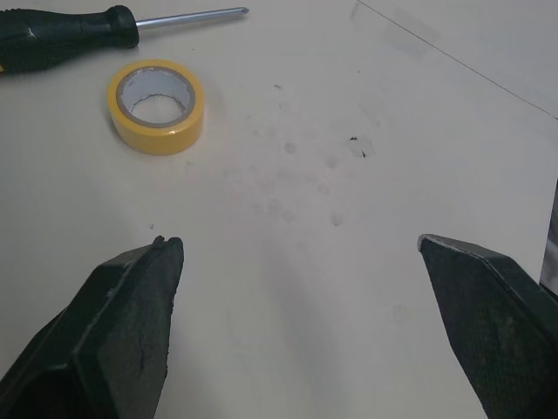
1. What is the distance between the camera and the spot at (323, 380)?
Approximately 0.149 m
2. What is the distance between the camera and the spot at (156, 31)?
Approximately 0.206 m
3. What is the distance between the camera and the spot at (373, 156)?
Approximately 0.209 m
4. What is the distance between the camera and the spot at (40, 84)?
Approximately 0.177 m
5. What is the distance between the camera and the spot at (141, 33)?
Approximately 0.203 m
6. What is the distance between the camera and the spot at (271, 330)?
Approximately 0.154 m
